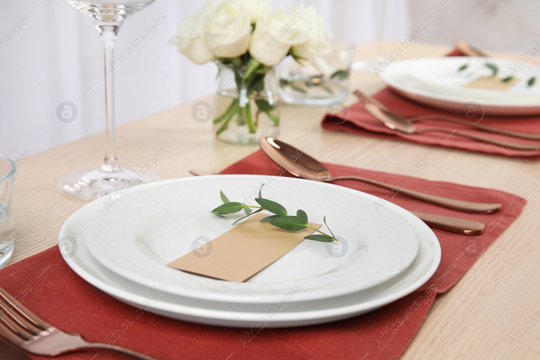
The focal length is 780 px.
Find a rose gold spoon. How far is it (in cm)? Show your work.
Pixel: (321, 173)
Edges: (261, 148), (496, 210)
Size in the image = √((496 − 261)² + (210 − 148)²) = 243 px
True size ≈ 21.4 cm
Distance = focal length × true size ÷ size in the image = 780 × 21.4 ÷ 243 = 68.7 cm
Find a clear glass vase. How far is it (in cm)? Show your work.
Pixel: (245, 105)
Edges: (245, 143), (247, 67)
Size in the image = √((247 − 245)² + (143 − 67)²) = 76 px
True size ≈ 7.9 cm
Distance = focal length × true size ÷ size in the image = 780 × 7.9 ÷ 76 = 81.1 cm
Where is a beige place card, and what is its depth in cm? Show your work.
Pixel: (242, 250)
Edges: (167, 265), (320, 225)
Size in the image = √((320 − 167)² + (265 − 225)²) = 158 px
True size ≈ 10.3 cm
Distance = focal length × true size ÷ size in the image = 780 × 10.3 ÷ 158 = 50.8 cm
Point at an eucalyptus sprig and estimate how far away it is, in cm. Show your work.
Pixel: (276, 217)
Edges: (222, 200), (336, 239)
Size in the image = √((336 − 222)² + (239 − 200)²) = 120 px
True size ≈ 8.3 cm
Distance = focal length × true size ÷ size in the image = 780 × 8.3 ÷ 120 = 54.0 cm
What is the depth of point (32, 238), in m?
0.563
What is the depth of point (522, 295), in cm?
50.6
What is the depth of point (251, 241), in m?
0.517
